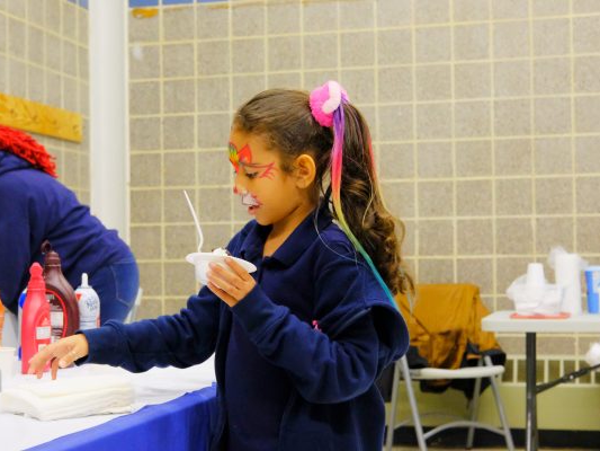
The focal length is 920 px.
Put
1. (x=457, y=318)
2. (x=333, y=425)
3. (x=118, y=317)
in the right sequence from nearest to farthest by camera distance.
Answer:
1. (x=333, y=425)
2. (x=118, y=317)
3. (x=457, y=318)

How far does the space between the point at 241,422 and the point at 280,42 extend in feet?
11.8

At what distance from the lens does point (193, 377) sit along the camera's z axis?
1.85 metres

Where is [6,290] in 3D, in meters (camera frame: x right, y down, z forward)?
(-0.83, 0.18, 2.60)

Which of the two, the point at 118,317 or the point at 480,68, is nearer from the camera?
the point at 118,317

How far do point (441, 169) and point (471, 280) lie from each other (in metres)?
0.57

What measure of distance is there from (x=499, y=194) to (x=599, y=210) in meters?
0.48

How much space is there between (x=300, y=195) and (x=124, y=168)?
3.58 metres

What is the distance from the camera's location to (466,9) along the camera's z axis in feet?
15.2

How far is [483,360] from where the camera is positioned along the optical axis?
4.27 meters

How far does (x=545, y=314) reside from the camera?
336 centimetres

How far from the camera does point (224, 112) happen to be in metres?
4.87

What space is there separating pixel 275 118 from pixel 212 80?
347 cm

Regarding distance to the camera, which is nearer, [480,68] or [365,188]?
[365,188]

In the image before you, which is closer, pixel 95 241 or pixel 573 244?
pixel 95 241

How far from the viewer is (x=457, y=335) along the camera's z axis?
14.1 ft

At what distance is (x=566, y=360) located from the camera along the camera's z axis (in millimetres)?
4511

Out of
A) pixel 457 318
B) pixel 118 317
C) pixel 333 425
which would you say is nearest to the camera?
pixel 333 425

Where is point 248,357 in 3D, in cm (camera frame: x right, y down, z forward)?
(-8, 21, 146)

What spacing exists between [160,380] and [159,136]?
129 inches

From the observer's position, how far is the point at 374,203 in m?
1.52

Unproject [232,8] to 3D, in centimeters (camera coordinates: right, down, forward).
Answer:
(-36, -114, 487)

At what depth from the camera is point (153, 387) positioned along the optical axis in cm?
170
